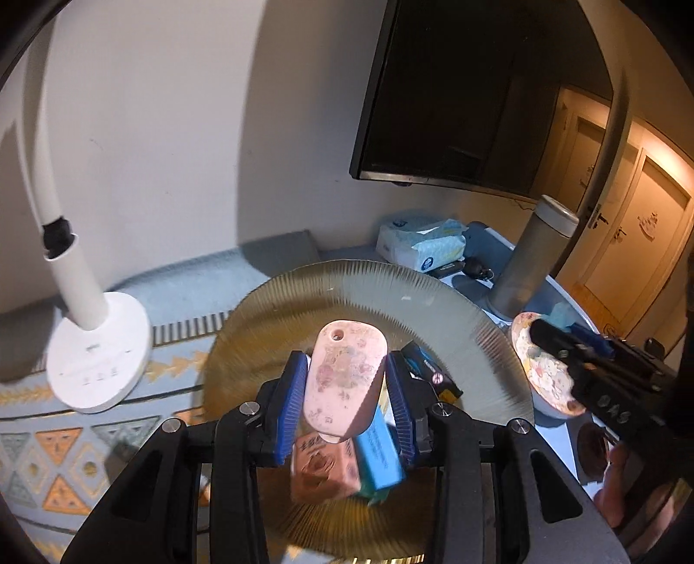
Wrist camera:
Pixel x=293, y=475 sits 0.15 m from the camera.
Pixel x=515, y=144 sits 0.30 m from the camera.
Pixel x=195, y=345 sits 0.25 m from the camera.
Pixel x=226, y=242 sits 0.32 m from the camera.
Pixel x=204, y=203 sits 0.27 m from the camera.
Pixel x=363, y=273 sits 0.28 m from the camera.
